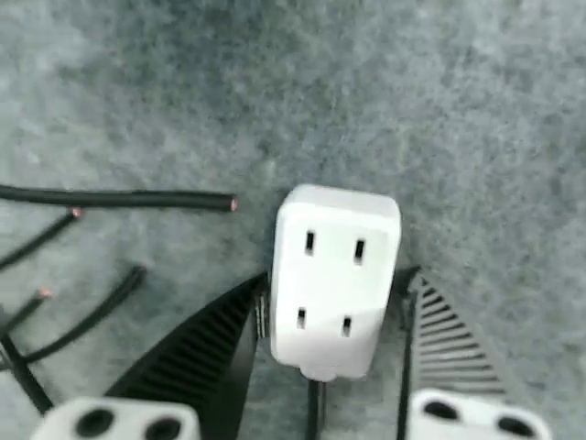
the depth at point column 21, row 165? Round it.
5 inches
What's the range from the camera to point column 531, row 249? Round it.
4 inches
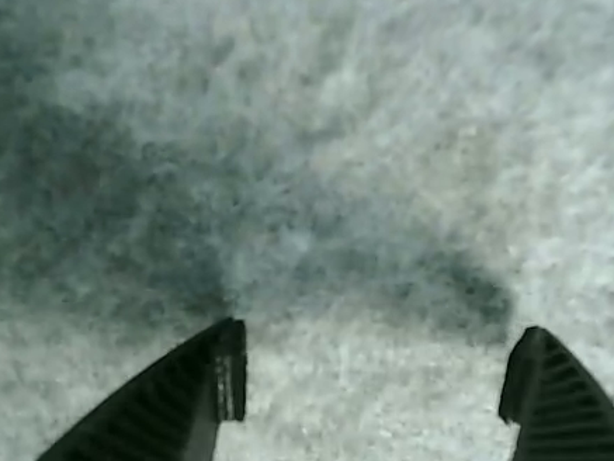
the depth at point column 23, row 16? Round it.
4 inches
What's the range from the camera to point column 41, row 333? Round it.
5 inches
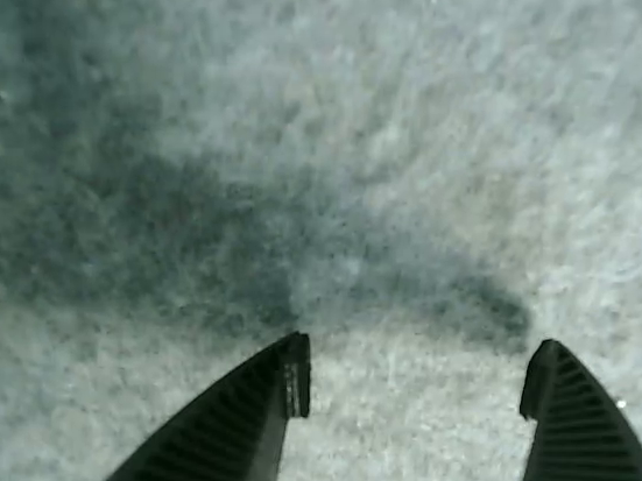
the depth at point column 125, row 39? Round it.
4 inches
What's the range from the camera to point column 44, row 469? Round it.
5 inches
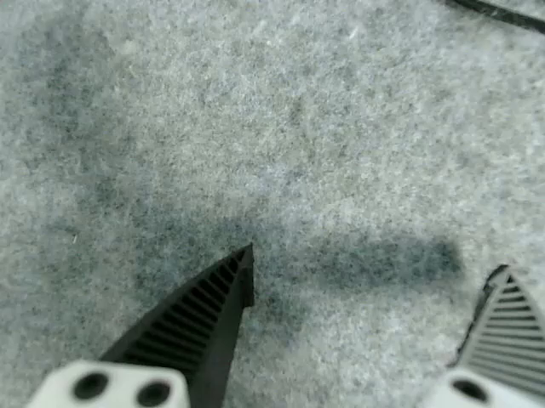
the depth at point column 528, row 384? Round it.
3 inches
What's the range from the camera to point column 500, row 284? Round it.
4 inches
